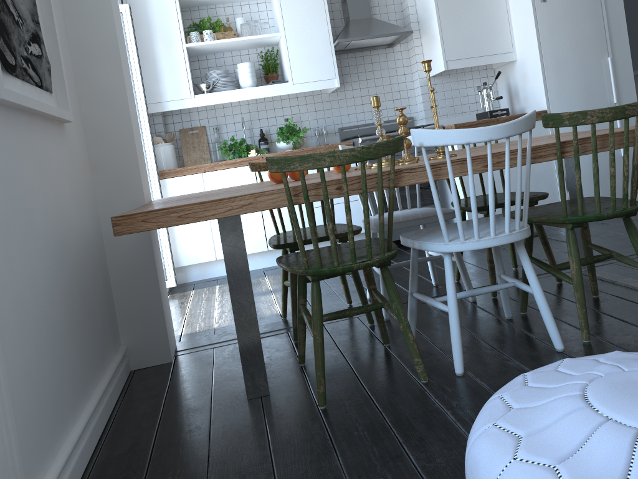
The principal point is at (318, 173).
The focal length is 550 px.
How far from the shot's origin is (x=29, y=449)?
131 centimetres

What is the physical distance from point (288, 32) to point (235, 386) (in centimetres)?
304

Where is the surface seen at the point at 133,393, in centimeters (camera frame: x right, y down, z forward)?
(-72, 86, 214)

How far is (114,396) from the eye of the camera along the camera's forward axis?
2069 mm

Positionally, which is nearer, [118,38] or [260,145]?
[118,38]

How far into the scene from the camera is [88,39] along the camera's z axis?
238cm

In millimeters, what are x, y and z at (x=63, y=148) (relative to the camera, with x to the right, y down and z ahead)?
(-937, -93, 2016)

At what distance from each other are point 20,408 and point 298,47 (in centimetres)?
354

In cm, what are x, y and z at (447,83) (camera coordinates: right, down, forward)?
(114, -80, 488)

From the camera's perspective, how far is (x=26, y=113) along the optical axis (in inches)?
66.0

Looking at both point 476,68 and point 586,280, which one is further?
point 476,68

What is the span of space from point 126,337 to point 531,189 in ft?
10.4

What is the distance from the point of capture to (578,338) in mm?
1996

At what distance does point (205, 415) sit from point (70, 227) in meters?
0.80

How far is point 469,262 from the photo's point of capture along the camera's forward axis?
3417 millimetres

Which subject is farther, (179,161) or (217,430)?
(179,161)

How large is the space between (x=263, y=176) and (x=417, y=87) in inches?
65.6

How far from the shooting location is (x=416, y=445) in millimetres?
1461

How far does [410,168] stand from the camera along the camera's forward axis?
1.86 metres

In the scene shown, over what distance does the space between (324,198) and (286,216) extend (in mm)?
2573

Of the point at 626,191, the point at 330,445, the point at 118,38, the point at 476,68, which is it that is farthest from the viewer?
the point at 476,68

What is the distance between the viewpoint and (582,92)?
4.31m

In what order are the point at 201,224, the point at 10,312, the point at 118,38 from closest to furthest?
the point at 10,312 → the point at 118,38 → the point at 201,224
